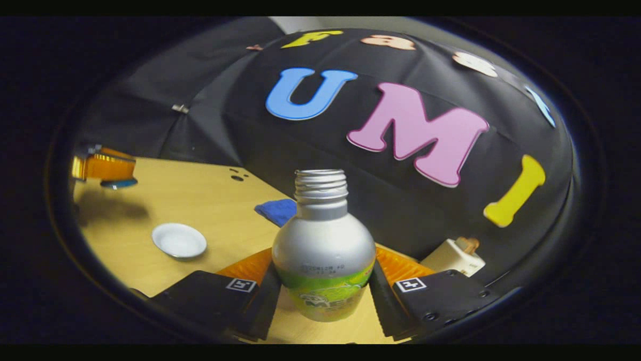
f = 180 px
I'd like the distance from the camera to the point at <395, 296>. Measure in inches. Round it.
2 inches
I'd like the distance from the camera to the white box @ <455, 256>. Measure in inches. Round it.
13 inches
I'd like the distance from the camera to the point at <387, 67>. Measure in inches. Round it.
16 inches
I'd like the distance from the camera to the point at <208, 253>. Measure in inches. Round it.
9 inches
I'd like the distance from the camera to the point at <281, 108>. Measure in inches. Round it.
21 inches
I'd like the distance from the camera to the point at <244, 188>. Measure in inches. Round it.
21 inches
